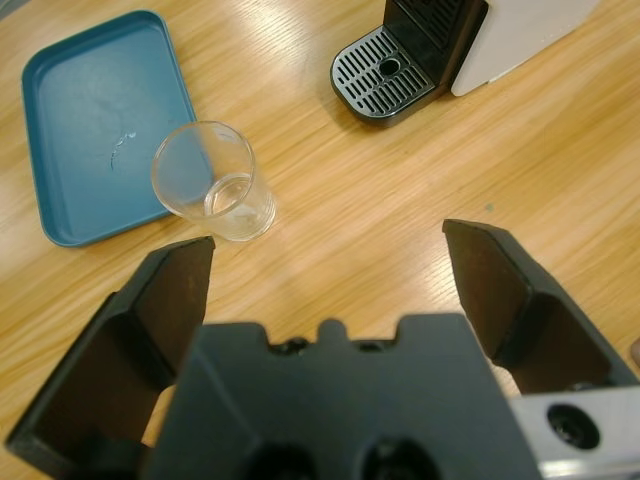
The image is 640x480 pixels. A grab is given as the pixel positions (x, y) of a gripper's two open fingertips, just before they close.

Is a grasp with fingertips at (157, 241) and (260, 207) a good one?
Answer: No

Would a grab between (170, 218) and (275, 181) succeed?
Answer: Yes

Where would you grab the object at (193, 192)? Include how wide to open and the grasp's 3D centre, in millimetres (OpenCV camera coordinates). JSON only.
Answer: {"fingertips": [[169, 218], [257, 142]], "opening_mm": 90, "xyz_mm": [-88, -62, 232]}

